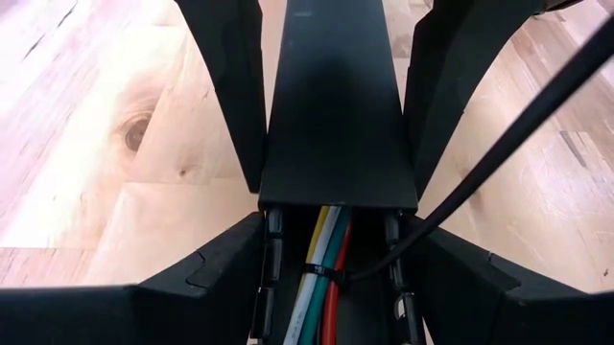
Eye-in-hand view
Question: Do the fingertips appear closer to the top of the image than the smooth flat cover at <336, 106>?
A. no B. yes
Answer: A. no

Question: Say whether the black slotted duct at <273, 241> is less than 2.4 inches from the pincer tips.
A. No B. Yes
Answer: B. Yes

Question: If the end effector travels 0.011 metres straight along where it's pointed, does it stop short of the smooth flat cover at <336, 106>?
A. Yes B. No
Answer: A. Yes

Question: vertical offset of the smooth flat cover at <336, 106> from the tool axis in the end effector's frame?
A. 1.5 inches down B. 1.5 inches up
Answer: B. 1.5 inches up

